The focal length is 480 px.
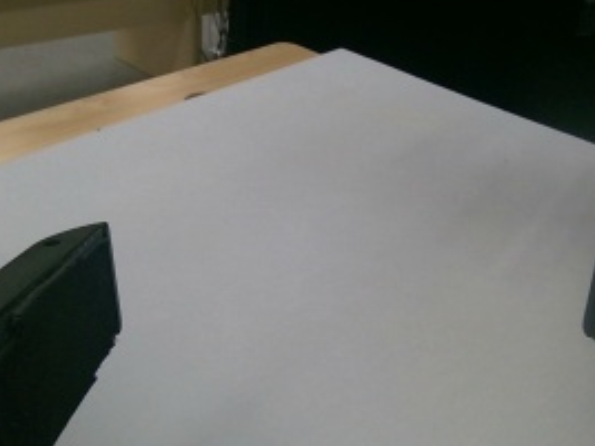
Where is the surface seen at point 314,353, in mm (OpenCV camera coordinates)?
(10, 76, 277)

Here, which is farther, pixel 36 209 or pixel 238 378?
pixel 36 209

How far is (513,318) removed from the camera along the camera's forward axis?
1.050ft

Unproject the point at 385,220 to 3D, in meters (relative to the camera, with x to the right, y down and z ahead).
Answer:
(0.070, -0.002, 0.388)

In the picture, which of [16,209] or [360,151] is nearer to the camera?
[16,209]

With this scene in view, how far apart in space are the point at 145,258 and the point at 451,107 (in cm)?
41.5

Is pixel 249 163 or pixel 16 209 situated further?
pixel 249 163

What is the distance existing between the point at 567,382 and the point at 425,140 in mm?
285

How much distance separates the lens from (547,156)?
1.662ft

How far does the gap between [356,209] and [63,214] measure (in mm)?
221

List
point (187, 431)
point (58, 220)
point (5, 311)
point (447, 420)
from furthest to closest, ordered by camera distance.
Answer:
point (58, 220) > point (447, 420) > point (187, 431) > point (5, 311)

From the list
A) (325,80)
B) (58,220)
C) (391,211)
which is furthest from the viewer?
(325,80)

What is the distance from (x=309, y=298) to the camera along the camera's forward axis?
0.311m

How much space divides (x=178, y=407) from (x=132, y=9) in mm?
1722

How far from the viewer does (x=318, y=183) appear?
41.7cm

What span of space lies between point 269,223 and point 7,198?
19.1cm

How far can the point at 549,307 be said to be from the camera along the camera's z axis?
0.332 meters

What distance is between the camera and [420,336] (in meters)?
0.298

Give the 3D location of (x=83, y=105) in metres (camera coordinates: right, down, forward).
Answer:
(-0.228, -0.125, 0.516)

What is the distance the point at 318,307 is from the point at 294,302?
0.016 metres

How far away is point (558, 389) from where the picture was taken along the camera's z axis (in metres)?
0.277

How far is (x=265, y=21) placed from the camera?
1536 millimetres

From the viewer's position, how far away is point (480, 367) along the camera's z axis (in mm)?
284
